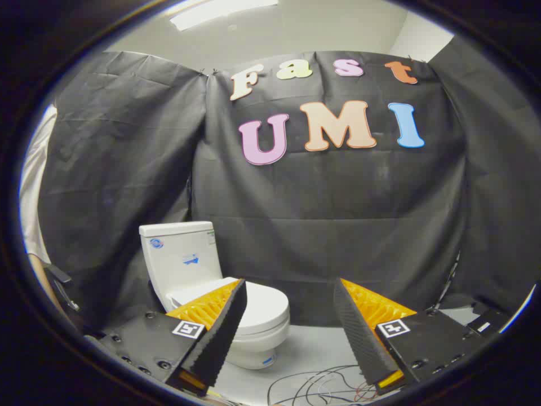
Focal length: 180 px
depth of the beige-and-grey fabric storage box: no beige-and-grey fabric storage box in view
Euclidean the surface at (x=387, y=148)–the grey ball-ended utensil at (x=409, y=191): not in frame
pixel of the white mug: no white mug visible
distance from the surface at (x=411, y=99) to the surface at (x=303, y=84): 0.62 m
